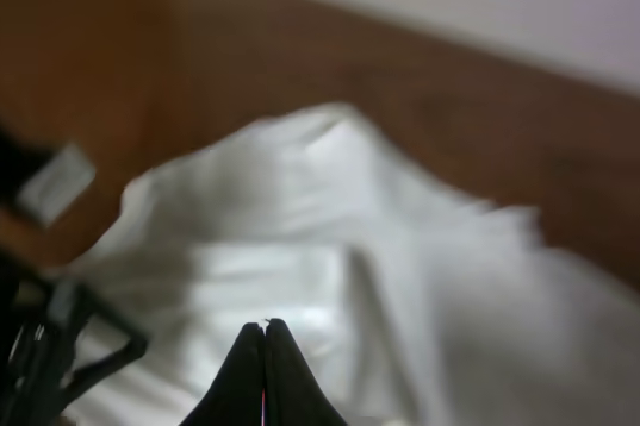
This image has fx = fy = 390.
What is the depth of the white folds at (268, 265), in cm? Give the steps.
Actual size: about 35.7 cm
Edges: (74, 265), (589, 265)
Size in pixels = 589 - 74 = 515 px
Distance = focal length * actual size / size in pixels = 390 * 35.7 / 515 = 27.0 cm
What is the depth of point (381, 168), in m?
0.302
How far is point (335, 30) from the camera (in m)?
0.420
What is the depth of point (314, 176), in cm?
31.1
